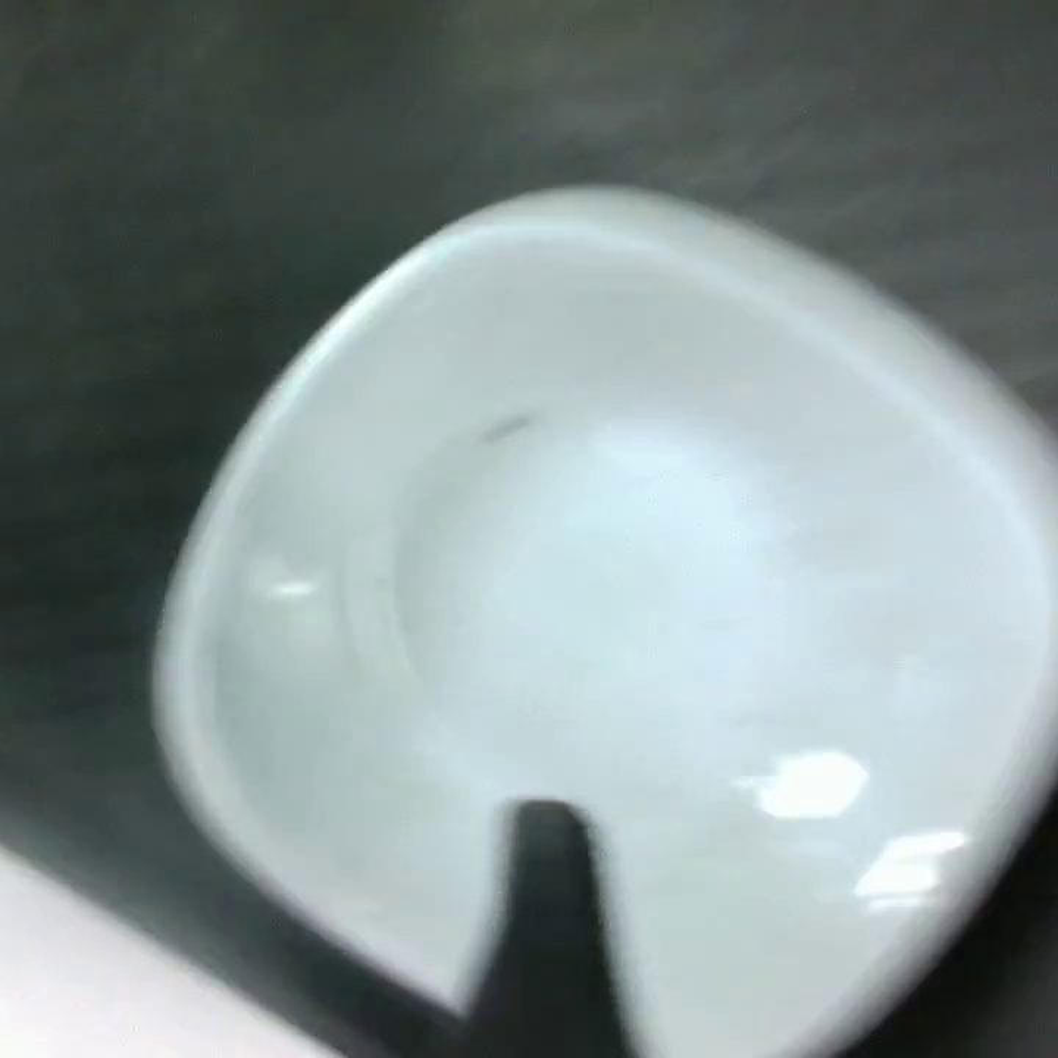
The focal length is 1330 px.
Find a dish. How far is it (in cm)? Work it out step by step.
Position in the image: (632, 588)
Edges: (413, 986), (854, 281)
Apparent span = √((854 - 413)² + (986 - 281)²) = 832 px
Actual span ≈ 13.6 cm
Distance from the camera = focal length × actual span / apparent span = 1330 × 13.6 / 832 = 21.7 cm
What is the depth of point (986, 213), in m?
0.215
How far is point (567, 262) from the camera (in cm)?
19.1
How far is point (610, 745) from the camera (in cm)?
22.3
